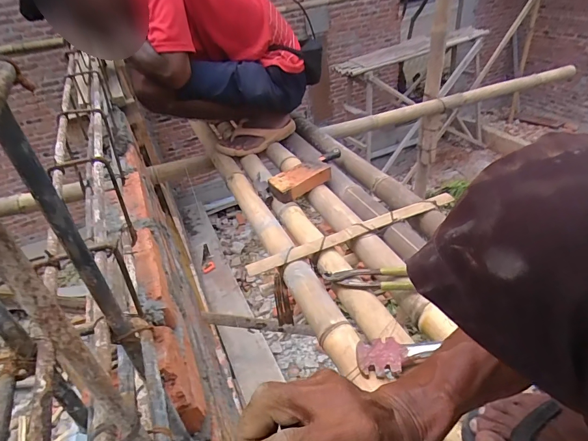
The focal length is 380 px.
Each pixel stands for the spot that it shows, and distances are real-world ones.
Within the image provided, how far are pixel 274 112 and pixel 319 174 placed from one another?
1.404 feet

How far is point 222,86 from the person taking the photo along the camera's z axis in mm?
1099

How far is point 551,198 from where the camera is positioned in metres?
0.156

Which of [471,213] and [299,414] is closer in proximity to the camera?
[471,213]

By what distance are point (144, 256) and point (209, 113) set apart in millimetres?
813

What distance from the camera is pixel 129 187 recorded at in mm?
622

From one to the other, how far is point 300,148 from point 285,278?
24.14 inches

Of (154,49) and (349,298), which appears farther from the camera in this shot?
(154,49)

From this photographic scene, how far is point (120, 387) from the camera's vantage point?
259 millimetres

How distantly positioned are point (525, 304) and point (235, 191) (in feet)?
3.175

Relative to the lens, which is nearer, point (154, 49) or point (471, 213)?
point (471, 213)

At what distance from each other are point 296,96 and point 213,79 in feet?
1.036

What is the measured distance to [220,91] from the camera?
1.099m

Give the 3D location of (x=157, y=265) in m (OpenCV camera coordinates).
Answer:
(-0.160, 0.052, 0.445)

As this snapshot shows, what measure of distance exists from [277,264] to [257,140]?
2.081ft

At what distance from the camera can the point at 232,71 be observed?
43.63 inches

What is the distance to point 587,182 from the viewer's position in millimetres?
153

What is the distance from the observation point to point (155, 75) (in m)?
0.961

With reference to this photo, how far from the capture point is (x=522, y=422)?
1.447 feet

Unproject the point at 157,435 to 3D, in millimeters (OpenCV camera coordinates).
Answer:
(-66, 104, 182)

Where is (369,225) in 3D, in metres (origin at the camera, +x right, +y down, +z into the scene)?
(0.166, 0.011, 0.829)

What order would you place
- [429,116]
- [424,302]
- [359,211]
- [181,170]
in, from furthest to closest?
[429,116], [181,170], [359,211], [424,302]

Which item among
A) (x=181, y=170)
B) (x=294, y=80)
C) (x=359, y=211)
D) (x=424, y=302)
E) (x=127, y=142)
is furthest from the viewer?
(x=181, y=170)
